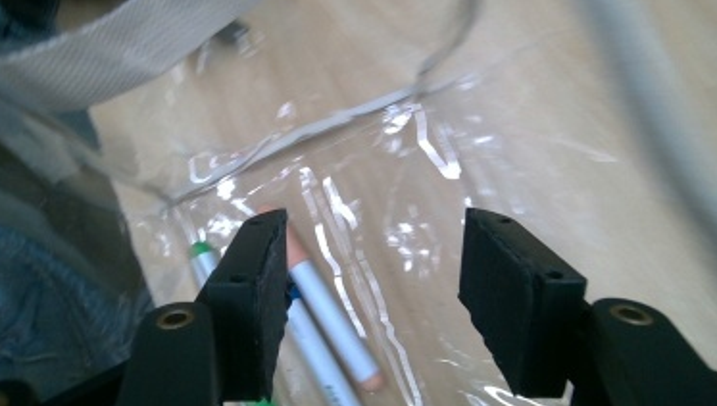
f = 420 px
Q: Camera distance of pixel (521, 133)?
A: 30.1 cm.
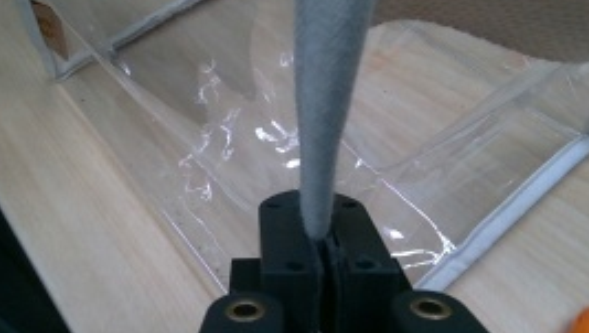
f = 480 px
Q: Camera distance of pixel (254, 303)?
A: 7.2 cm.
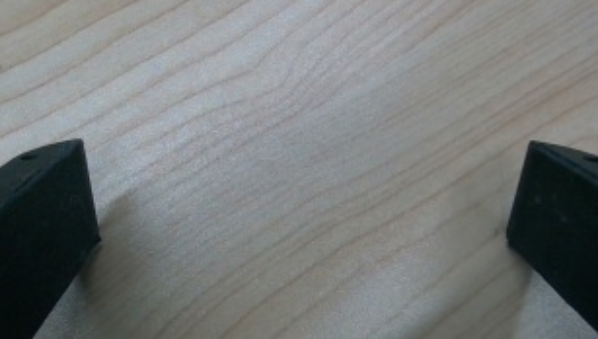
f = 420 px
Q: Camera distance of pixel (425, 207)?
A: 10.2 cm.
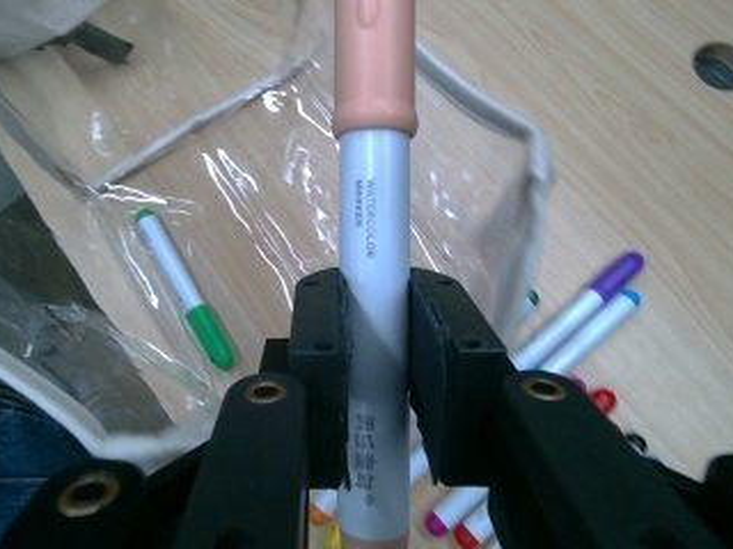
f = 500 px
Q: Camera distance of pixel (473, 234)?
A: 37.5 cm.
